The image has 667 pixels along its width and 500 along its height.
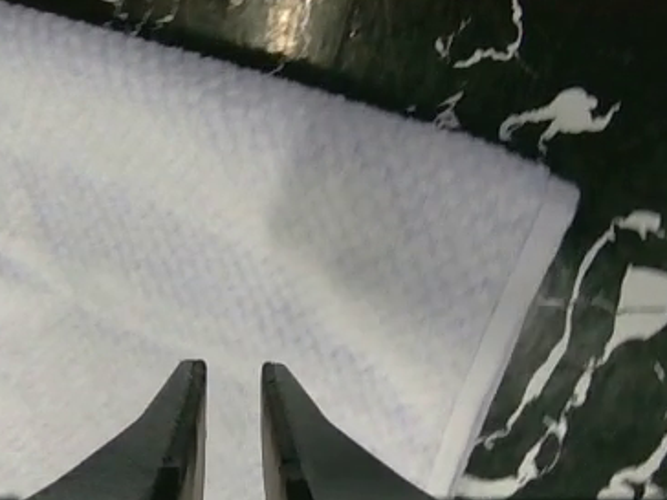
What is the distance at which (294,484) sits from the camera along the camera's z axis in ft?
0.272

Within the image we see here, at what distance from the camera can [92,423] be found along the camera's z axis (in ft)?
0.830

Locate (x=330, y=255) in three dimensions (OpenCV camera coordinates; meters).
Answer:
(-0.001, 0.002, 0.197)

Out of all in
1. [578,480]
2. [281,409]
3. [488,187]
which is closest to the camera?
[281,409]

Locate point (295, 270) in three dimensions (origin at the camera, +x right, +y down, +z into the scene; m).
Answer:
(-0.011, 0.006, 0.202)

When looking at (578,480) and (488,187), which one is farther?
(578,480)

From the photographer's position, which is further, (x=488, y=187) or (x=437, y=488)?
(x=437, y=488)

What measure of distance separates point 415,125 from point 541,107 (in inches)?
1.11

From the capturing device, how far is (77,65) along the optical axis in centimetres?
19.6

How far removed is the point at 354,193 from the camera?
18.8 centimetres

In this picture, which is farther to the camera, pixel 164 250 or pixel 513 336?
pixel 164 250

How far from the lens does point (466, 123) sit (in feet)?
0.569

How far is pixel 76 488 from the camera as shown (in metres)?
0.078

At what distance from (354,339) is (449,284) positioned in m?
0.032

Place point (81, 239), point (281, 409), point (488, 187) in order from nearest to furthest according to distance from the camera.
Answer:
point (281, 409), point (488, 187), point (81, 239)

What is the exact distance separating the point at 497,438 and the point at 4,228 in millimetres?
169

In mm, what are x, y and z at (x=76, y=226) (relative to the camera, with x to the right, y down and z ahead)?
(-82, -8, 220)

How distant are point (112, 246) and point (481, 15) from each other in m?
0.125

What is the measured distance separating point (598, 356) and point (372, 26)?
3.81 inches

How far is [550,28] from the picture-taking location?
0.161m

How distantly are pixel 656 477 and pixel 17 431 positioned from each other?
0.728 feet

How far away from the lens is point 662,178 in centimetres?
16.5

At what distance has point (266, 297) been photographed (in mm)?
208
